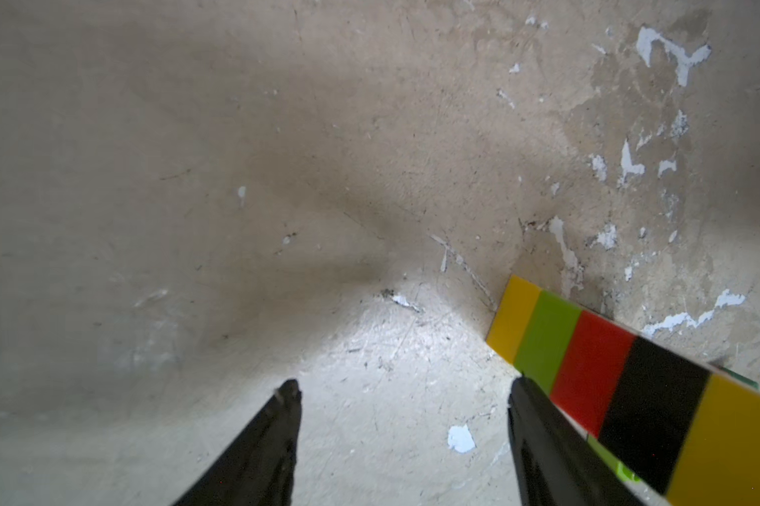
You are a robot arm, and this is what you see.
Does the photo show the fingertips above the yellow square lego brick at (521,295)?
No.

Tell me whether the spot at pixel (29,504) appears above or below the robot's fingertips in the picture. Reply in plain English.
In the picture, the spot at pixel (29,504) is below the robot's fingertips.

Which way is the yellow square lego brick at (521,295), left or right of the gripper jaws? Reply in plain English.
That's right.

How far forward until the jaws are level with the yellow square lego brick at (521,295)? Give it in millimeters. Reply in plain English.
Still 49 mm.

